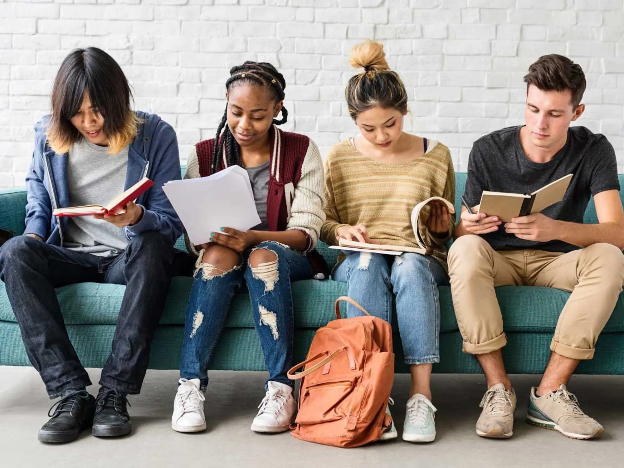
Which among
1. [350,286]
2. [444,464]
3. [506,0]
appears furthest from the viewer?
[506,0]

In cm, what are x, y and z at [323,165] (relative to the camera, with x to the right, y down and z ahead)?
(4, -23, 240)

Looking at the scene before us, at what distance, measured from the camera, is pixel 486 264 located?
1985 mm

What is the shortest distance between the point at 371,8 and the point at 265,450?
81.0 inches

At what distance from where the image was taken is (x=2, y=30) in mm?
3102

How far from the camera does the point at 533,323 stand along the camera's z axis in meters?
1.99

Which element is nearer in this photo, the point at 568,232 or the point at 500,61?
the point at 568,232

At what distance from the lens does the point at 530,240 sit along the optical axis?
2.03 m

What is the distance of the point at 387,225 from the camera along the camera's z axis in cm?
223

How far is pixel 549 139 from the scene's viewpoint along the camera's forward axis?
2084 mm

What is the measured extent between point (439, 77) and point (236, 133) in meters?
1.30

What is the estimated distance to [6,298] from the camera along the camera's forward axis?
2.05 meters

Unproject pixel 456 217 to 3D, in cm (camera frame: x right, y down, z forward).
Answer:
(55, -6, 271)

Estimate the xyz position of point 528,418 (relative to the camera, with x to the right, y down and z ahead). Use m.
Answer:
(0.60, 0.51, 1.96)

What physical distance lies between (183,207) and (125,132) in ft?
1.32

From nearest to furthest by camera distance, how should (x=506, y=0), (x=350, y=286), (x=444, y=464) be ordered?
(x=444, y=464) < (x=350, y=286) < (x=506, y=0)

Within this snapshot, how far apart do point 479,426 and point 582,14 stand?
6.76 ft

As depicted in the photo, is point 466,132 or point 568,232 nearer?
point 568,232

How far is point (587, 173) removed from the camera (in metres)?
2.12

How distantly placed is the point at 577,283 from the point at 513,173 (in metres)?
0.39

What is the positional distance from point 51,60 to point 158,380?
5.03ft

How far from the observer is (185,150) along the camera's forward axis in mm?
3154
